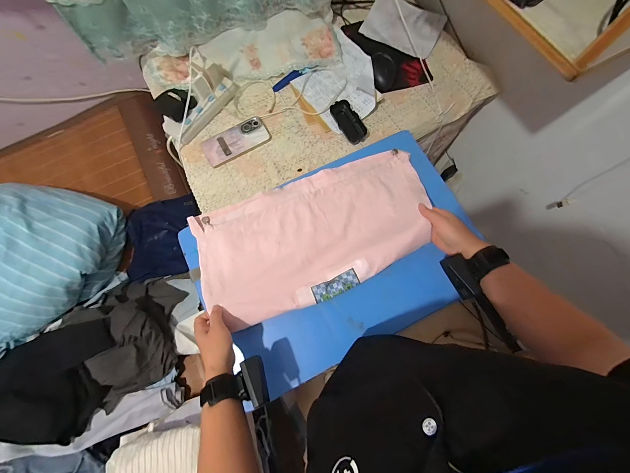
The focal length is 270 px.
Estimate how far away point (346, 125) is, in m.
0.657
